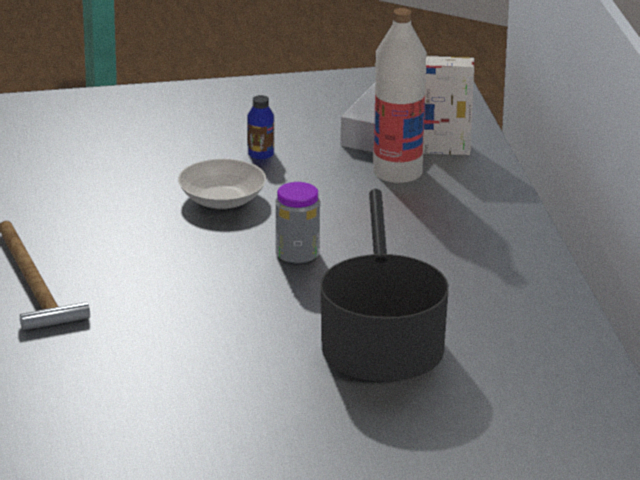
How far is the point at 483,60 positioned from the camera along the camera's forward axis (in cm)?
674.7

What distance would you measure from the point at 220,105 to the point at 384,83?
0.459 m

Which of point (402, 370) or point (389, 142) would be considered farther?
point (389, 142)

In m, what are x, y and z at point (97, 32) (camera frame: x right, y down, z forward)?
(-0.527, -0.492, 5.837)

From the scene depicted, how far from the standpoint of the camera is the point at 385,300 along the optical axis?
3.948 m

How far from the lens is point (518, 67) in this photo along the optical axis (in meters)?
4.764

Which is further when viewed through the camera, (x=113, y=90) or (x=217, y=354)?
(x=113, y=90)

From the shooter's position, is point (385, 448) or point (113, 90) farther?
point (113, 90)

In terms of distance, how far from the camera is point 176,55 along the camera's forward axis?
6.755 m

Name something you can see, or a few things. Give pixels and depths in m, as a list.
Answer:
- hammer (39, 288): 3.986 m
- bowl (221, 182): 4.350 m

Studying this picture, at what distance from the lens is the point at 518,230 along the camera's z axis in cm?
422.3

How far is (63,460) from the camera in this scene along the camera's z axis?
141.73 inches

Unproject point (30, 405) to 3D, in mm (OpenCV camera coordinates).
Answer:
(-438, 251, 3727)

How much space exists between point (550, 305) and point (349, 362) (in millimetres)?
396

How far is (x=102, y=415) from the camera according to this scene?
370.5cm

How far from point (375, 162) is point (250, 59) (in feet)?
7.864

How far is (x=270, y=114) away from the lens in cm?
441.9

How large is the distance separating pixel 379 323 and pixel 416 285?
19.2 centimetres
